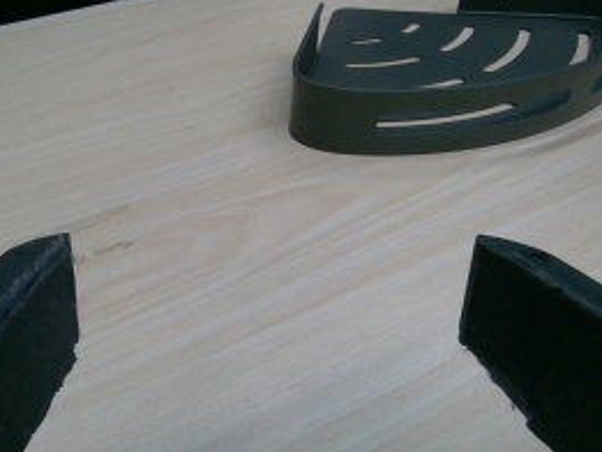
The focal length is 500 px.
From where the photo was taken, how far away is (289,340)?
20.3cm

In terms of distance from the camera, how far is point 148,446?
16.8 cm

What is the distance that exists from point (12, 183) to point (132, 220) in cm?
8.4

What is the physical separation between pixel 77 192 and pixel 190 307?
106 millimetres

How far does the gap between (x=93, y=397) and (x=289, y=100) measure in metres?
0.230

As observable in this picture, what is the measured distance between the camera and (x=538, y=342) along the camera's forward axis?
0.088 meters

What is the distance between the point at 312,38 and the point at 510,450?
0.277 meters

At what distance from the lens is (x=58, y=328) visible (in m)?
0.084

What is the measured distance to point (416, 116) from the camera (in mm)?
288

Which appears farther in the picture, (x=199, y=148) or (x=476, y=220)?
(x=199, y=148)

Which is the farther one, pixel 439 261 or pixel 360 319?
pixel 439 261

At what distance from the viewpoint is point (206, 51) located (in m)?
0.391

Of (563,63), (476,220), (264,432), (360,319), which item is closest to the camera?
(264,432)

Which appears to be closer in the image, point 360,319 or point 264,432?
point 264,432

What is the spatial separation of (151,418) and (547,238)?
0.641 feet

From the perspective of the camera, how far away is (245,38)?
410mm

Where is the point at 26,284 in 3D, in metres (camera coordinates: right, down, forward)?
(-0.043, 0.009, 0.073)

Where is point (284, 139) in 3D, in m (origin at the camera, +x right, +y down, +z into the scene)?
(-0.011, -0.052, 0.306)

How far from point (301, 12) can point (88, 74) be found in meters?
0.195

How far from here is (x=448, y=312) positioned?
218 mm

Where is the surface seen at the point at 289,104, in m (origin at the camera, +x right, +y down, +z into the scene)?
(-0.009, -0.080, 0.334)

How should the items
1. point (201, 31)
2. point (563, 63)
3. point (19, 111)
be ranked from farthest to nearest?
point (201, 31)
point (563, 63)
point (19, 111)

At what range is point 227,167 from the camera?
0.284 m
